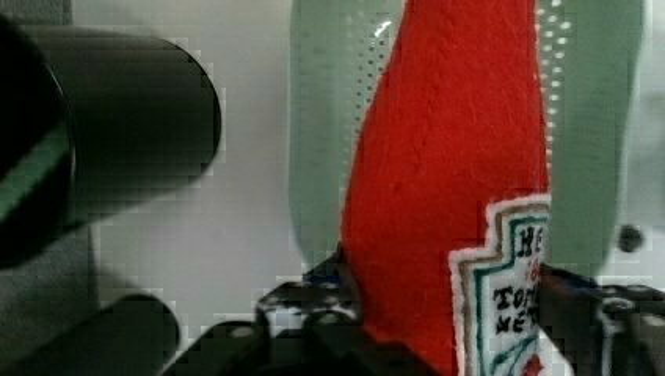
Depth reading at the spot at pixel (234, 231)? Answer in a sentence.
Answer:
The depth of the spot at pixel (234, 231) is 30.3 cm.
the depth at the spot at pixel (174, 221)? Answer in a sentence.
Answer:
The z-distance from the camera to the spot at pixel (174, 221) is 30.1 cm.
how far is it the spot at pixel (554, 130) to the spot at pixel (174, 143)
Answer in a sentence.
Answer:
In the real scene, the spot at pixel (554, 130) and the spot at pixel (174, 143) are separated by 20.5 cm, point to point.
How much is the distance from the spot at pixel (174, 221) to the spot at pixel (55, 318)? Answer in a sentence.
Answer:
Measured in 3D, the distance from the spot at pixel (174, 221) to the spot at pixel (55, 318) is 9.0 cm.
Depth of the spot at pixel (554, 130) from the viewer? Answer in a sentence.
Answer:
The distance between the lens and the spot at pixel (554, 130) is 26.9 cm.
Compare the depth of the spot at pixel (174, 143) and the spot at pixel (247, 263). Which is farther? Answer in a sentence.
Answer:
Checking the spot at pixel (174, 143) against the spot at pixel (247, 263), the farther from the camera turns out to be the spot at pixel (247, 263).
Is the gap between the camera and the spot at pixel (55, 318) smaller than 10 cm? (yes/no)
Answer:
no
